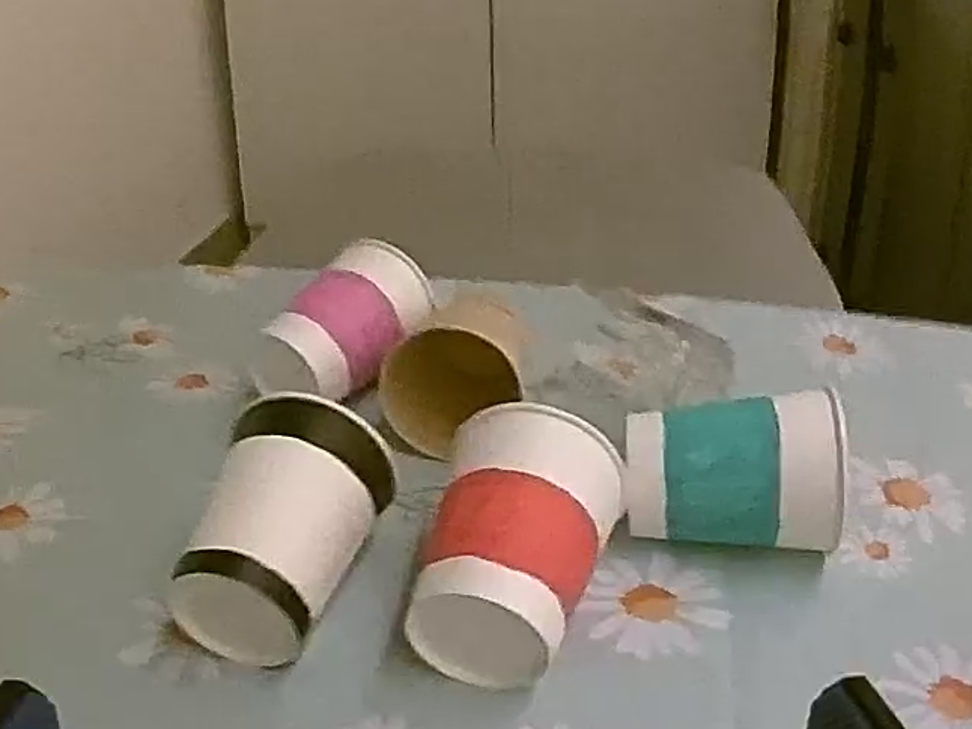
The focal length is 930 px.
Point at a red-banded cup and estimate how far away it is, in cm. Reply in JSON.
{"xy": [525, 520], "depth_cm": 32.2}
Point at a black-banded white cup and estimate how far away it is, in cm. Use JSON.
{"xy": [307, 473], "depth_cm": 34.8}
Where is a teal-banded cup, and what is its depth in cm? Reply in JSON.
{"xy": [718, 473], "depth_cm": 36.0}
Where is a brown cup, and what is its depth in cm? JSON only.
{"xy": [467, 357], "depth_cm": 44.1}
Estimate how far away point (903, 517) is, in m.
0.400
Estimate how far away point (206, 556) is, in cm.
32.1
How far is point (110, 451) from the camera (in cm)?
47.2
